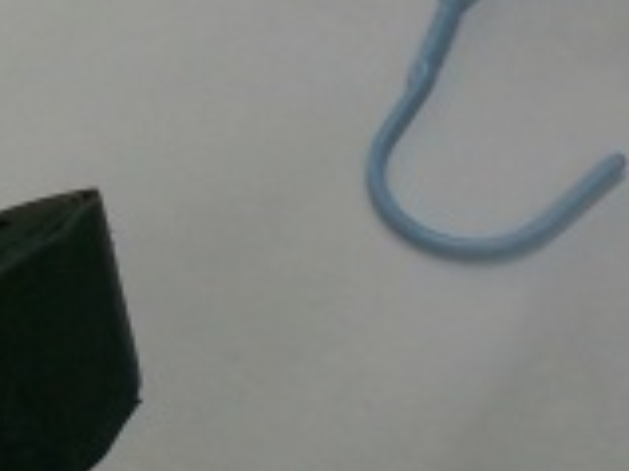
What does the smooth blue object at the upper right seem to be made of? Plastic or plastic-coated wire
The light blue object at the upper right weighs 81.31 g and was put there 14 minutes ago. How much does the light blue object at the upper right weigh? 81.31 g
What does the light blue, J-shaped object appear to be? The hook of a hanger
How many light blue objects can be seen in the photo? One
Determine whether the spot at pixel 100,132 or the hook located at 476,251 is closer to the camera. The hook located at 476,251
